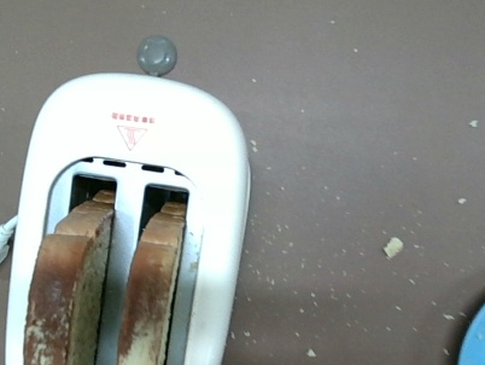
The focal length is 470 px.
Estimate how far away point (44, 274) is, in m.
0.198
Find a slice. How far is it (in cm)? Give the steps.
Location: (142, 340)
Endpoints: (123, 317), (169, 324)
Apparent size = sqrt((169 - 123)^2 + (324 - 317)^2) = 47 px
Physical size: about 2.0 cm
Depth = focal length * physical size / apparent size = 470 * 2.0 / 47 = 20.0 cm
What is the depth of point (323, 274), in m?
0.427
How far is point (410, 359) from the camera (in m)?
0.433
